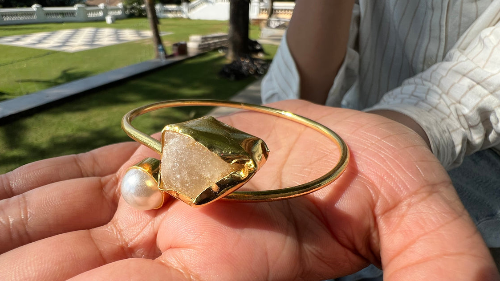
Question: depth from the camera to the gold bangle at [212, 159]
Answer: Roughly 10.4cm from the viewpoint.

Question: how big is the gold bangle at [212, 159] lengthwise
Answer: About 5.9cm, I think.

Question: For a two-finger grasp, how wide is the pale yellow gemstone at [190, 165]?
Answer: About 1.7cm across.

